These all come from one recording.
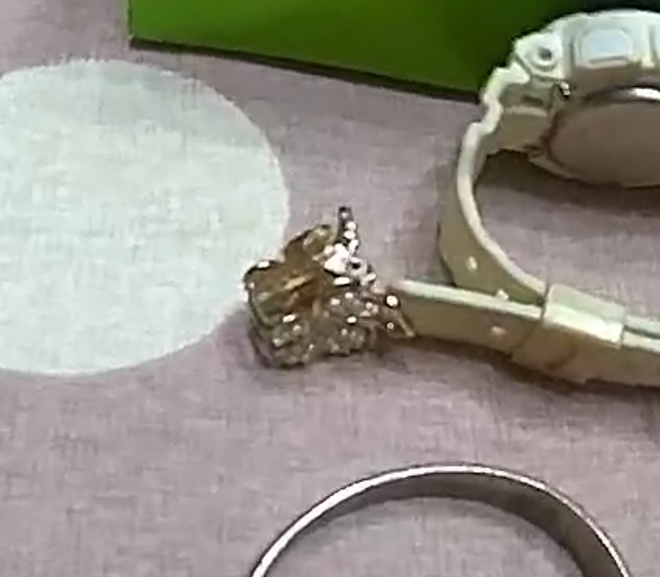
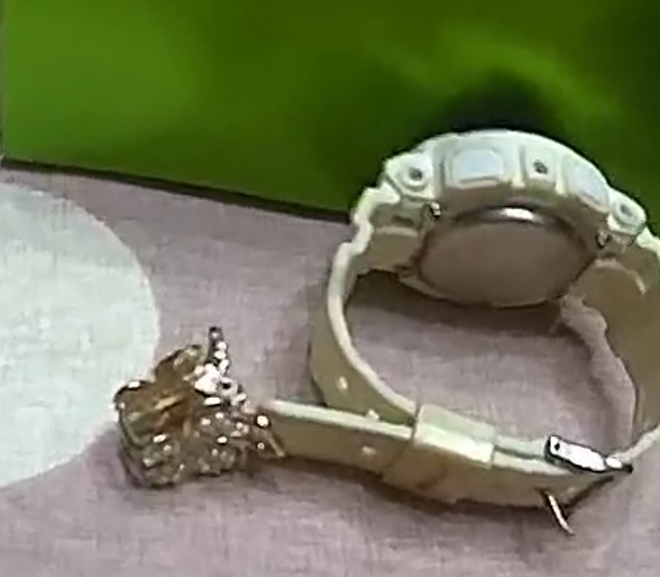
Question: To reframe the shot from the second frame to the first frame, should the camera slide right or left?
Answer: Left.

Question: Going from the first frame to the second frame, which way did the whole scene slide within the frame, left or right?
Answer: Left.

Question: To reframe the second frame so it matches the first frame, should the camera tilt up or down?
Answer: Down.

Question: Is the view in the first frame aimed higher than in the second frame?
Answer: No.

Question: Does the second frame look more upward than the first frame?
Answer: Yes.

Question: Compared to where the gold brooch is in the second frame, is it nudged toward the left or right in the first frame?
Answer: Right.

